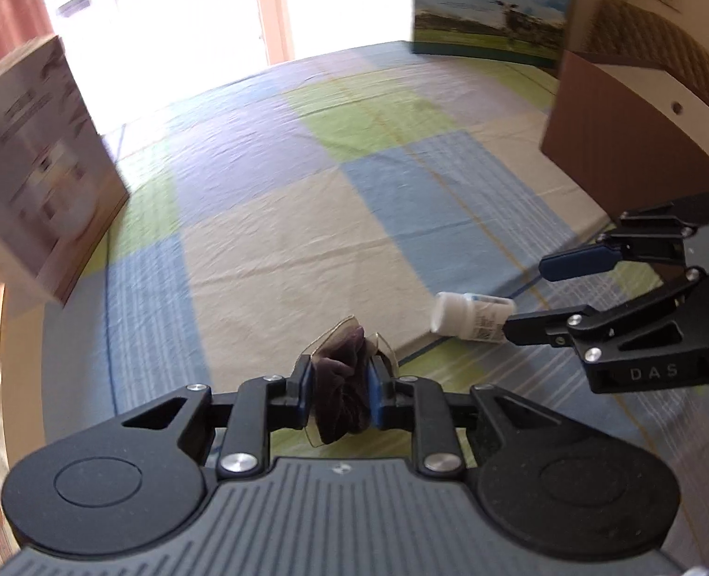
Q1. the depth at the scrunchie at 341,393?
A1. 13.5cm

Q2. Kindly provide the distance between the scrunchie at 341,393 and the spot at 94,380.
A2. 17.2cm

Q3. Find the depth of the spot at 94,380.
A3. 17.7cm

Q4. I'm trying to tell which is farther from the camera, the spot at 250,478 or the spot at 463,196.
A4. The spot at 463,196

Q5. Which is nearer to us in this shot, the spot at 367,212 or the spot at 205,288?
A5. The spot at 205,288

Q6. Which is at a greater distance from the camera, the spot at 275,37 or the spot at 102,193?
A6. The spot at 275,37

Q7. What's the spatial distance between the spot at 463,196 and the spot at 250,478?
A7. 25.3cm

